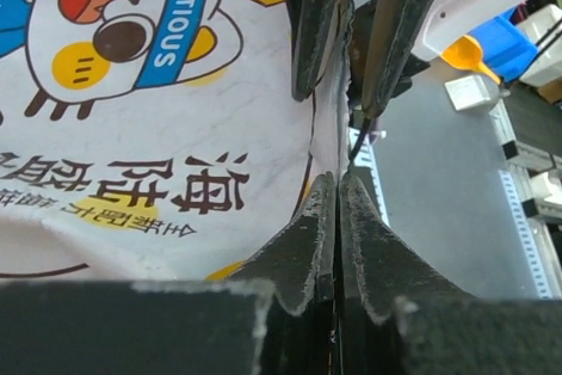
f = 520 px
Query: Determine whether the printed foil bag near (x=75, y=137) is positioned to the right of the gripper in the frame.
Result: No
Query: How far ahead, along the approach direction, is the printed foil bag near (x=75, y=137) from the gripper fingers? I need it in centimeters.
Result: About 3.7 cm
